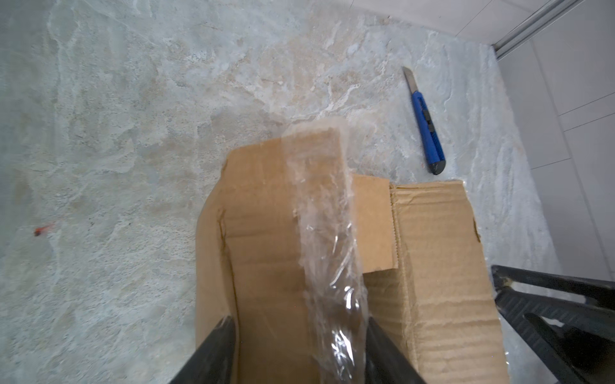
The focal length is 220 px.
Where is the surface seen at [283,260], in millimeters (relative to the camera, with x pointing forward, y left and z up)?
(87, 5, -21)

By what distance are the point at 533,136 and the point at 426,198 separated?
2.101ft

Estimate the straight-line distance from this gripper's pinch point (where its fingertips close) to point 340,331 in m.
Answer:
0.022

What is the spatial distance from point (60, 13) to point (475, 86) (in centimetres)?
74.3

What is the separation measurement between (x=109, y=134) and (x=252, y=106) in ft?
0.575

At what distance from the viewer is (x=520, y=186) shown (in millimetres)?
484

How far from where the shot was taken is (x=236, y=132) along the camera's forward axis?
0.974ft

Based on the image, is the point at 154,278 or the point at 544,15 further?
the point at 544,15

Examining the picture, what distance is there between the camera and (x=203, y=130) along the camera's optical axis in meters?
0.284

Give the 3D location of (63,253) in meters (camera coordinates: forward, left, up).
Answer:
(0.216, 0.237, -0.045)

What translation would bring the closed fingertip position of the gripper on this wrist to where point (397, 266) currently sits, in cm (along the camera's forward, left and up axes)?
(5.8, -7.1, 1.0)

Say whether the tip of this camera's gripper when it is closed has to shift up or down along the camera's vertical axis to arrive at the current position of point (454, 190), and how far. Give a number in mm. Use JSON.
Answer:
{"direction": "up", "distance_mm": 62}

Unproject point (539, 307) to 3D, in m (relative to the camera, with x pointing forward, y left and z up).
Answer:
(0.141, -0.160, -0.063)

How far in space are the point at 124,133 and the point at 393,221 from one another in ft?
1.006

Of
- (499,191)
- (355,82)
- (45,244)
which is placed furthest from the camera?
(499,191)

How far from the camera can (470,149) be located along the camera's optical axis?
0.452 m

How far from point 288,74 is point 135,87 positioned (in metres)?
0.209

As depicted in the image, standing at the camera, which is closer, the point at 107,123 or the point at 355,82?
the point at 107,123

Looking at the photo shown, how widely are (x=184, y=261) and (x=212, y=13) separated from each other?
33.7cm

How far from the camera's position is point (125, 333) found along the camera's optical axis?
8.64 inches

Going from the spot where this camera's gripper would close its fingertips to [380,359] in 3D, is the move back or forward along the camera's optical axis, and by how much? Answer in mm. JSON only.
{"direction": "back", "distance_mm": 25}

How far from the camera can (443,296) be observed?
152 millimetres

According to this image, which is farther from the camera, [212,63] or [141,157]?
[212,63]

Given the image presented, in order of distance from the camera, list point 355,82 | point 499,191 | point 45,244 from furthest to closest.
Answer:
point 499,191
point 355,82
point 45,244

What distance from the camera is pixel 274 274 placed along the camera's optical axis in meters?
0.087

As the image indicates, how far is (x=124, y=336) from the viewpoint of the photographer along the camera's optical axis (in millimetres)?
219

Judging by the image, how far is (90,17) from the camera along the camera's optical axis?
26.7cm
